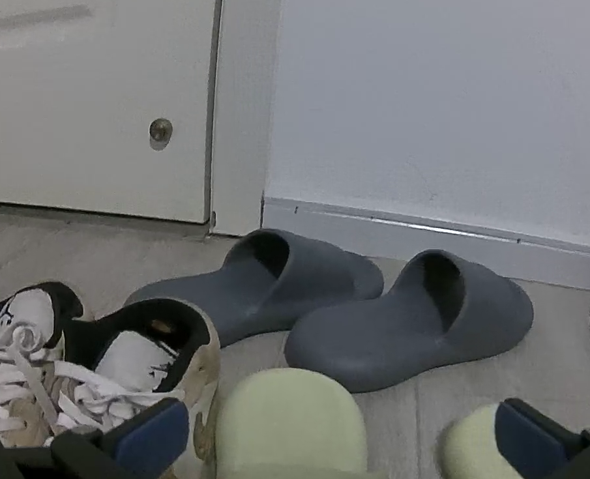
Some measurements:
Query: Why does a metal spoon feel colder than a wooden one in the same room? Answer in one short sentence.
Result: Metal conducts heat away from your hand faster than wood does.
Query: Report the depth difference of the point at (523, 82) with respect to the white laced sneakers @ (73, 371). (in centimetres) Reply in plain English.
Result: Approximately 27.3 centimeters.
Query: What's the distance between the white laced sneakers @ (73, 371) and the point at (585, 277)? (in centimetres) Reply in plain English.
Result: About 59.5 centimeters apart.
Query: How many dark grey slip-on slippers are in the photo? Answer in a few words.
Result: Two slippers
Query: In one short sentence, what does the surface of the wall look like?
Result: The wall is plain and pale, with no pattern on it.
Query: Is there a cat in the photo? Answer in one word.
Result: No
